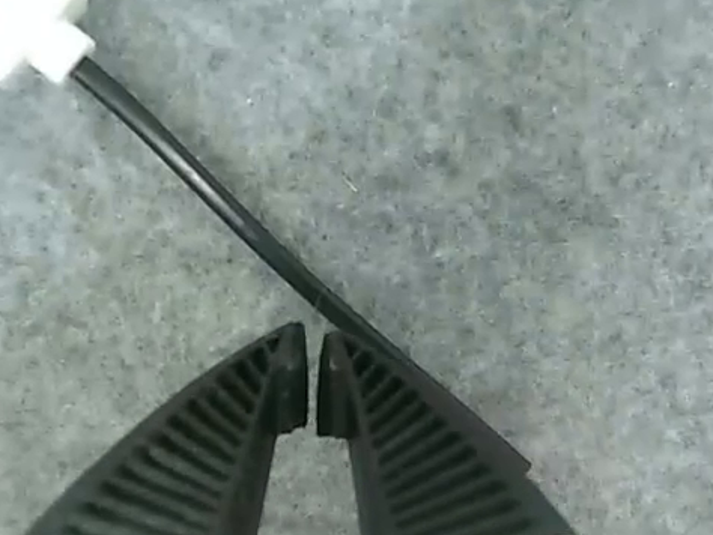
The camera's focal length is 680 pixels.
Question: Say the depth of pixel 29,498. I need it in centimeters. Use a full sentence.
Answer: From the lens, pixel 29,498 is about 14.8 centimeters away.

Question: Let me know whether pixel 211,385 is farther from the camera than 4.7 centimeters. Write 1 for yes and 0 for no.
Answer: 1

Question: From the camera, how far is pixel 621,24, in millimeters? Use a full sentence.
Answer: From where the picture was taken, pixel 621,24 is about 165 millimeters away.

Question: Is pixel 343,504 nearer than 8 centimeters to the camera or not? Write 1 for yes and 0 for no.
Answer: 0

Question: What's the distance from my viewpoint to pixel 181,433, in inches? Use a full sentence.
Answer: From where the picture was taken, pixel 181,433 is about 4.0 inches away.

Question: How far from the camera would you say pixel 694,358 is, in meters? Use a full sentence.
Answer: From the viewpoint of this photo, pixel 694,358 is 0.169 meters away.

